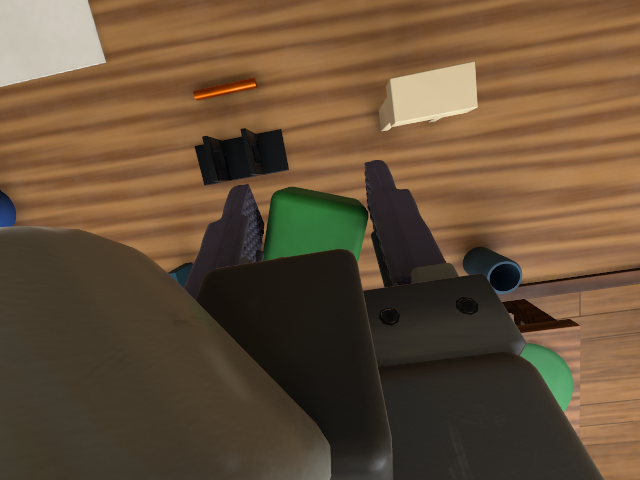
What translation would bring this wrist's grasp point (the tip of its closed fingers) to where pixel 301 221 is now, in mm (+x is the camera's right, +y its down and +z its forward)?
(-4, 15, -13)

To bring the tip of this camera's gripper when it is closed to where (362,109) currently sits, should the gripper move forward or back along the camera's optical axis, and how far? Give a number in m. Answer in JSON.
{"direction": "forward", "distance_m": 0.400}

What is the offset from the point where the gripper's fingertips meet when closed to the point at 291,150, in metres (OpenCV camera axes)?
(-0.052, -0.154, 0.423)

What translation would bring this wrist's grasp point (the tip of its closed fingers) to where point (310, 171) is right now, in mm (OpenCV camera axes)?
(-14, -114, 429)

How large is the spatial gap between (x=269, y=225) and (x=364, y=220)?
47mm

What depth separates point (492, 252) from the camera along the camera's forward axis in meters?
0.56

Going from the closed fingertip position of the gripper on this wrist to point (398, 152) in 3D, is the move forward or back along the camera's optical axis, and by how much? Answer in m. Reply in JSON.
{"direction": "forward", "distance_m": 0.413}

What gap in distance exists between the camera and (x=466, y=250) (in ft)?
1.98

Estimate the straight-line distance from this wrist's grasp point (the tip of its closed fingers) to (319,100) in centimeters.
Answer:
46.8

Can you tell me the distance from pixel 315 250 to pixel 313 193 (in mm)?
35

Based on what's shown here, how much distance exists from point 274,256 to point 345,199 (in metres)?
0.05

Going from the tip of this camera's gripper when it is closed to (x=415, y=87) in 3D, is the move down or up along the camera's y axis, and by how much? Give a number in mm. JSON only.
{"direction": "up", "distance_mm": 187}

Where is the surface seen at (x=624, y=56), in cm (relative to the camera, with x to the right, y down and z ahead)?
(54.0, -32.5, 51.5)

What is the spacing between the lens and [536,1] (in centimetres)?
50.4

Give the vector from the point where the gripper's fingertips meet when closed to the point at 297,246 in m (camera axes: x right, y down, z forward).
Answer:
(-0.006, 0.027, -0.010)

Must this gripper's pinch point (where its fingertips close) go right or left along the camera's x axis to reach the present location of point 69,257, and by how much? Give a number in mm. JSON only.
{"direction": "left", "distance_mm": 19}

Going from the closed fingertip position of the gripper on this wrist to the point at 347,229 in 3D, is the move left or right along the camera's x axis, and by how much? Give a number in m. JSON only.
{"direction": "right", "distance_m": 0.018}

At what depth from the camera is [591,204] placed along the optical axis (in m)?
0.57

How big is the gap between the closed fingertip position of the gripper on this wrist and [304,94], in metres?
0.47

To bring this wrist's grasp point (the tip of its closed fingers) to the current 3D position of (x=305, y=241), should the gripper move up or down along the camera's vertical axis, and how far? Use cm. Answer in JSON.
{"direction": "down", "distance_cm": 2.5}
